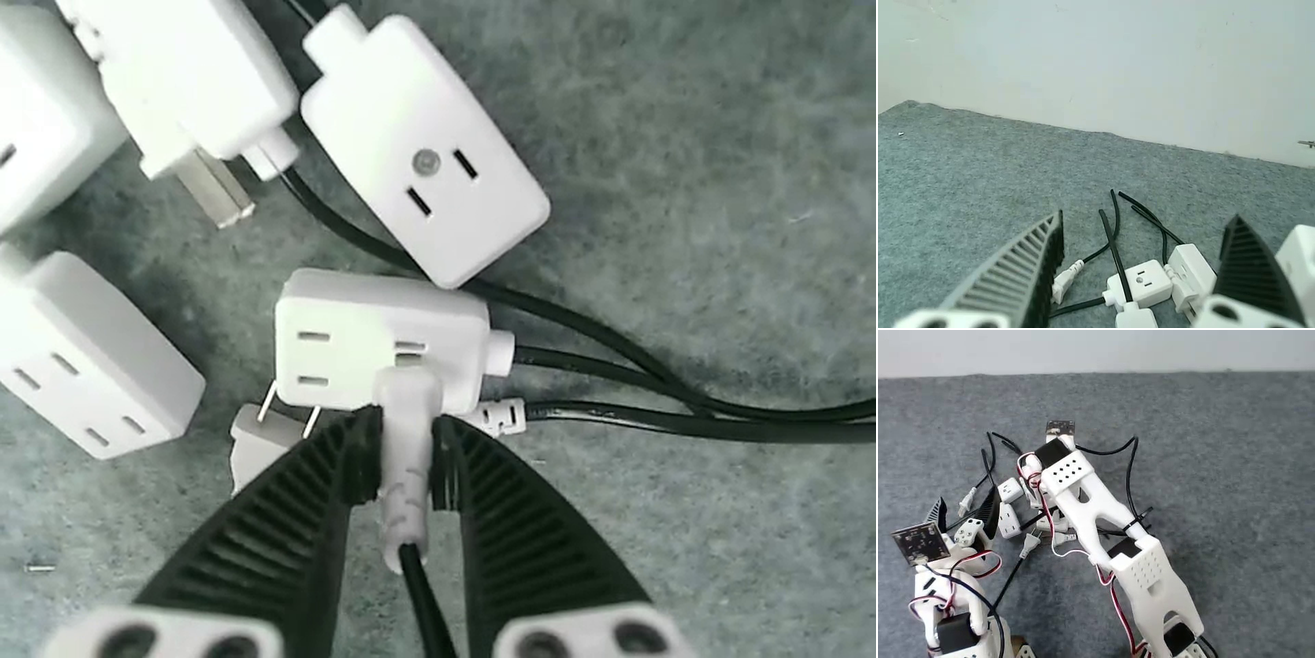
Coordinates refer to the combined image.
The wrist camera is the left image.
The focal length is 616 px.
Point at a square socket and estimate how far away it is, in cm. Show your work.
Position in the image: (84, 350)
Edges: (34, 411), (125, 298)
Size in the image = sqrt((125 - 34)^2 + (411 - 298)^2) = 145 px
Physical size: about 3.7 cm
Depth = focal length * physical size / size in the image = 616 * 3.7 / 145 = 15.7 cm
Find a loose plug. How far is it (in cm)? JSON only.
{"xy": [263, 436], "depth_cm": 16.9}
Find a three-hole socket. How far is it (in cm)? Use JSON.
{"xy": [423, 165], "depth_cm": 12.7}
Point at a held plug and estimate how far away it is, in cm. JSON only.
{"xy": [409, 399], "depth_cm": 13.5}
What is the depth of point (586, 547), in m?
0.092
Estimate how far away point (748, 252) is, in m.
0.143
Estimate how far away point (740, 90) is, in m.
0.127
